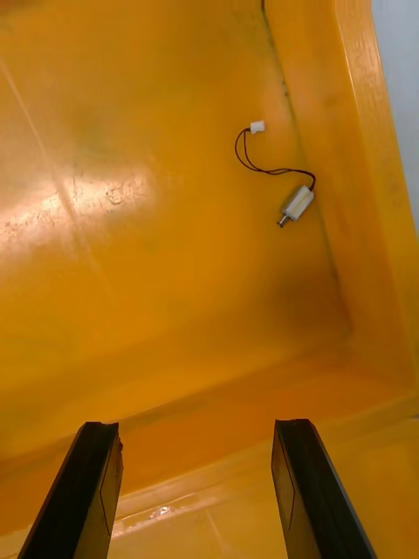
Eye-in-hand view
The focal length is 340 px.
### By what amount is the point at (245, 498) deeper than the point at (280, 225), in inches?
Approximately 2.2 inches.

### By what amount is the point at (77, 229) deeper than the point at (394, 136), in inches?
Approximately 2.6 inches.

